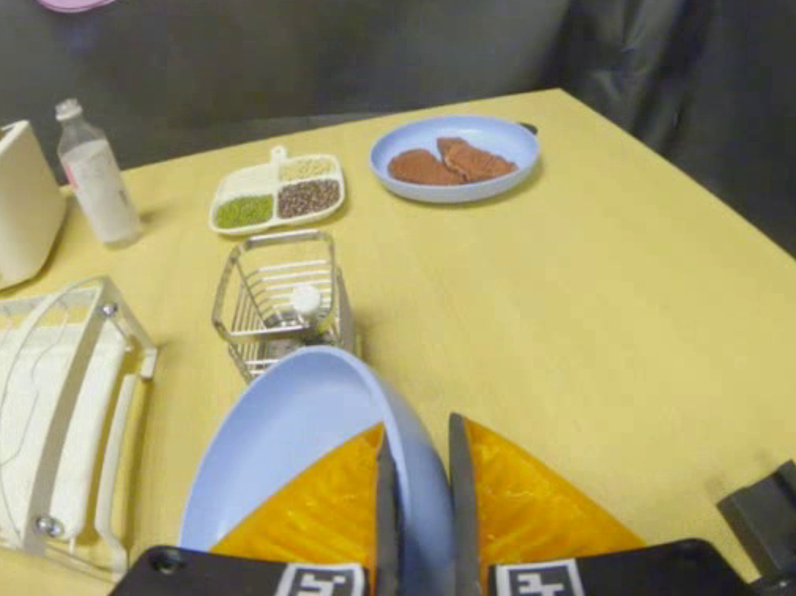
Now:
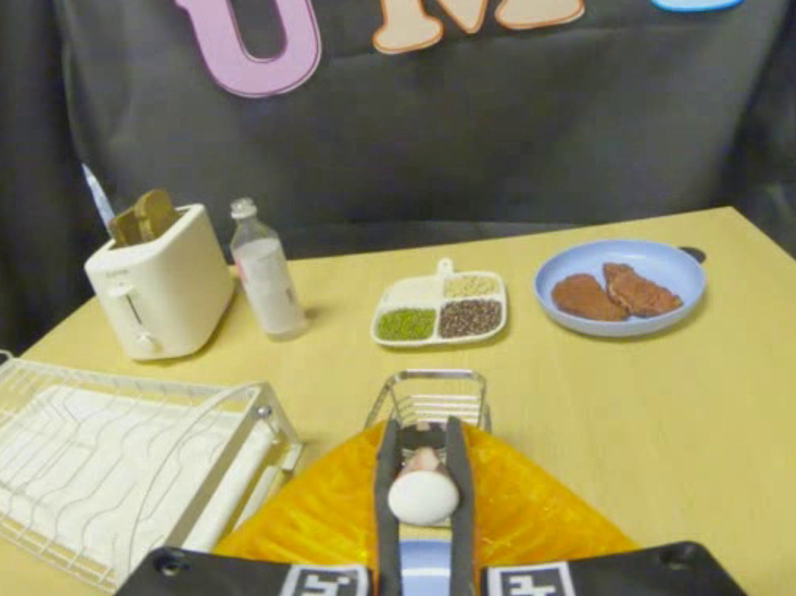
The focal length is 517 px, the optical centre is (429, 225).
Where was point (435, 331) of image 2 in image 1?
[274, 214]
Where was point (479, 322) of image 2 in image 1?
[318, 200]
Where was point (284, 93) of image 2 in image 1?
[107, 4]
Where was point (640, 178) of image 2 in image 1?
[467, 68]
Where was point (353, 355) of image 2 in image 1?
[195, 252]
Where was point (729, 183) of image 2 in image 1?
[556, 67]
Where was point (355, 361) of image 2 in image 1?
[197, 258]
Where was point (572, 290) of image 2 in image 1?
[408, 163]
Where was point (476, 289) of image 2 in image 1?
[312, 171]
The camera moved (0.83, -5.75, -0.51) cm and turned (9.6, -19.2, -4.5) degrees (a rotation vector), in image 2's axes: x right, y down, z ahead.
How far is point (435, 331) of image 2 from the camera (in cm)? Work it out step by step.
Same point in image 1: (274, 214)
Lens distortion: too large to triangulate
Depth ≈ 55.5 cm
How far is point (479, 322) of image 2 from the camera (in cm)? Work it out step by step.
Same point in image 1: (318, 200)
Lens distortion: too large to triangulate
Depth ≈ 55.4 cm
